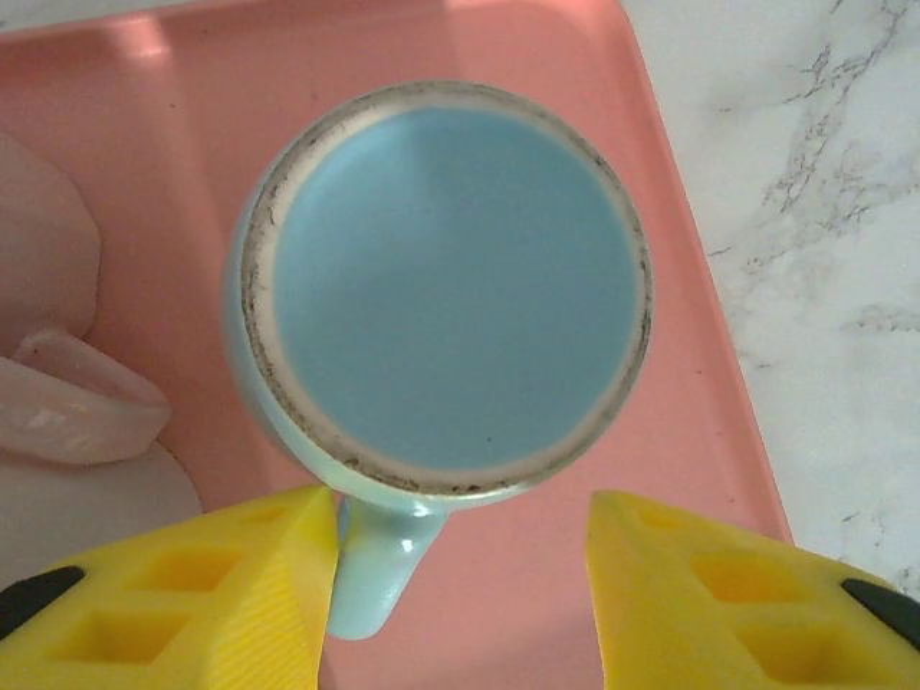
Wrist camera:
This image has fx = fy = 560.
Q: Can the hand, opened 4 centimeters, get around the mug @ 439,276? True or false?
A: false
Q: Find the real distance, not the image one, between the pink tray @ 164,108 and the mug @ 439,276.
A: 13.8 centimeters
Q: Tell me the distance between the camera and the mug @ 439,276.
A: 7.5 centimeters
